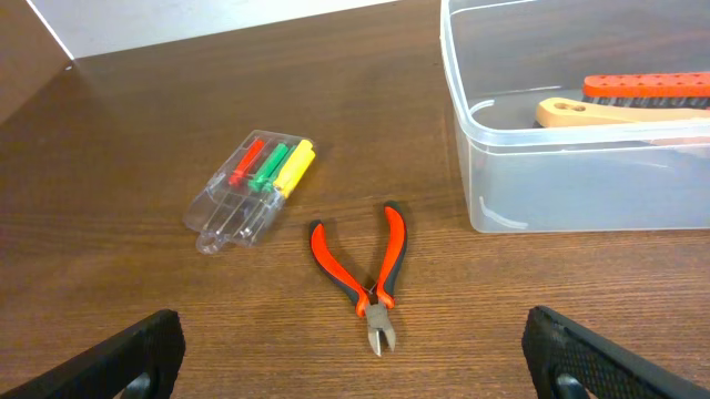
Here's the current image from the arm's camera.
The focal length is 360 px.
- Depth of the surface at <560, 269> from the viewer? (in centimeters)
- 22.2 cm
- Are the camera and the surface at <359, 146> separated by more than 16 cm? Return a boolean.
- True
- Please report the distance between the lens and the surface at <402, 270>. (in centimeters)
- 24.3 cm
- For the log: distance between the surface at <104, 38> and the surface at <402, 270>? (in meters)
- 0.678 m
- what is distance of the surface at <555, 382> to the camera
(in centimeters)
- 8.3 cm
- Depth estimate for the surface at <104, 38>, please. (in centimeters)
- 61.3 cm
